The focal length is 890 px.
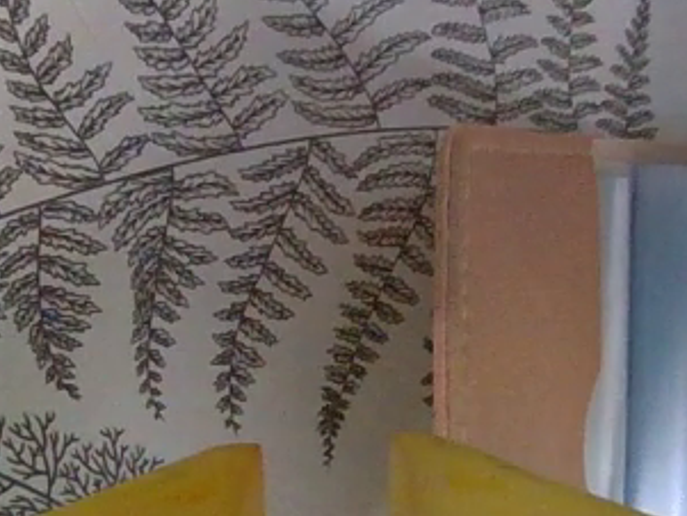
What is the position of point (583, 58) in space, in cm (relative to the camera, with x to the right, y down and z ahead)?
(4.5, -3.8, 16.7)

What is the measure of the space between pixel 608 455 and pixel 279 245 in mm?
77

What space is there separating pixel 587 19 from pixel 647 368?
6.6cm

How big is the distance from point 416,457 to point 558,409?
8.1cm

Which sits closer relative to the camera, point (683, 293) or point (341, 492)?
point (341, 492)

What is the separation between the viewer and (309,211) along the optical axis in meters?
0.140

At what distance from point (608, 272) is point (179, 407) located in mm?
82

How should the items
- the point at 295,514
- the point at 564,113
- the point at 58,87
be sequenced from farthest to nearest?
1. the point at 564,113
2. the point at 295,514
3. the point at 58,87

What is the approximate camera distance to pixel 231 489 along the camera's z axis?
8.1 cm

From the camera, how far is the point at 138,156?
0.124 metres

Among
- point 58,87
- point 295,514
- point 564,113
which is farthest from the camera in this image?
point 564,113

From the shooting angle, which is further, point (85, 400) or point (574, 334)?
point (574, 334)

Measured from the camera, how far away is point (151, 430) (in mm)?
130

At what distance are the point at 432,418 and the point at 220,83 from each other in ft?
0.224

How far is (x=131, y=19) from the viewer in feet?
0.398

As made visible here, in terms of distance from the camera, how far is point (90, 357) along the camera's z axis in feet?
0.408

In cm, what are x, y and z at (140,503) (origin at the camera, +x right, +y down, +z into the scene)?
(-1.8, 2.1, 7.9)

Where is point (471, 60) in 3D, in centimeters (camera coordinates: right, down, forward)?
(2.2, -3.4, 15.3)

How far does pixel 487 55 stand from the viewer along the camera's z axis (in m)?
0.154

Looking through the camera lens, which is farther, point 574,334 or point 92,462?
point 574,334

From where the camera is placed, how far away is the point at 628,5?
0.171 m

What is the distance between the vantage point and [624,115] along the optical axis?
0.173m

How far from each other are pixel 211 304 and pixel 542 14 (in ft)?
0.265
